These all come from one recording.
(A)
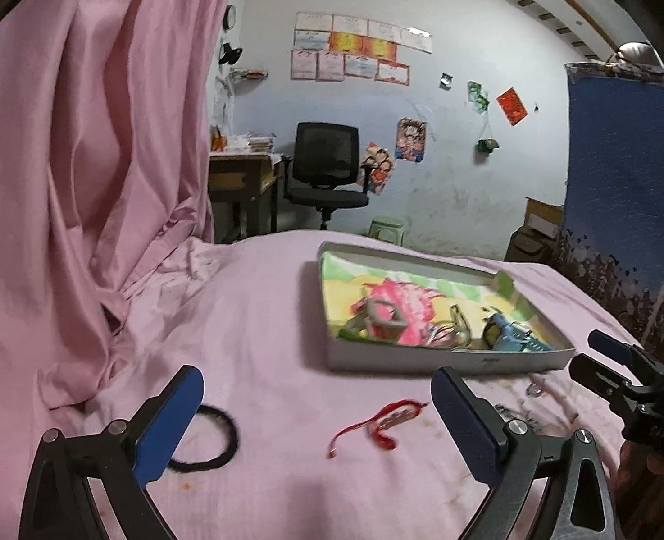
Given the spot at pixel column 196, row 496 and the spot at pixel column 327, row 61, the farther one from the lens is the spot at pixel column 327, row 61.
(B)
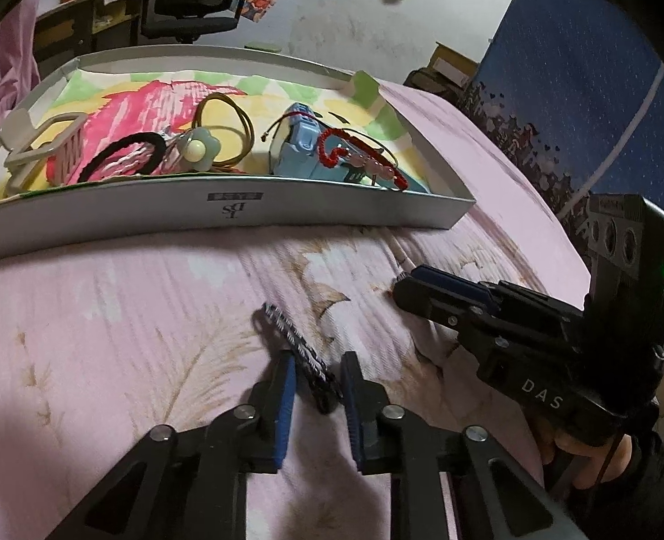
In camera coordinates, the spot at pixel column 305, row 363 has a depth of 10 centimetres.
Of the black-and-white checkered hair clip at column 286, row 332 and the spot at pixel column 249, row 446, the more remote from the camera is the black-and-white checkered hair clip at column 286, row 332.
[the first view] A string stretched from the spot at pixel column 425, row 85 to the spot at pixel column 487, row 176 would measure 99 centimetres.
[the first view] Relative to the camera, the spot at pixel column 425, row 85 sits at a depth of 185 centimetres.
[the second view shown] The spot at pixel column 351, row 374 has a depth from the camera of 9 centimetres.
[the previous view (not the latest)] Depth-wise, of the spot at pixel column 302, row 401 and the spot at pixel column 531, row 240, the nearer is the spot at pixel column 302, row 401.
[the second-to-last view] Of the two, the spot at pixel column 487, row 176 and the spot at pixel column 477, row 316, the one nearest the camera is the spot at pixel column 477, row 316.
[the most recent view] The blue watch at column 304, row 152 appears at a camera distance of 12 centimetres.
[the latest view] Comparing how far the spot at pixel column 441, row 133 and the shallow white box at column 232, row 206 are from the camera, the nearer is the shallow white box at column 232, row 206.
